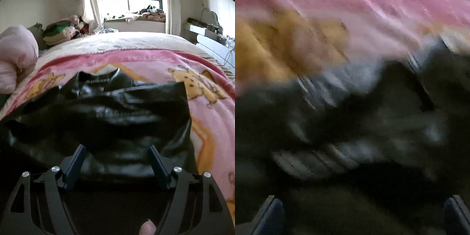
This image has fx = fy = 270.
How far back from the lens is the surface at (238,37)?
A. 28.7 inches
B. 13.5 inches
-> B
I'm trying to tell which is farther from the camera, the surface at (437,75) or the surface at (361,106).
A. the surface at (361,106)
B. the surface at (437,75)
-> B
Could you estimate how far the surface at (265,129) is from the camera?
A. 3.2 inches
B. 5.1 inches
C. 8.2 inches
-> C
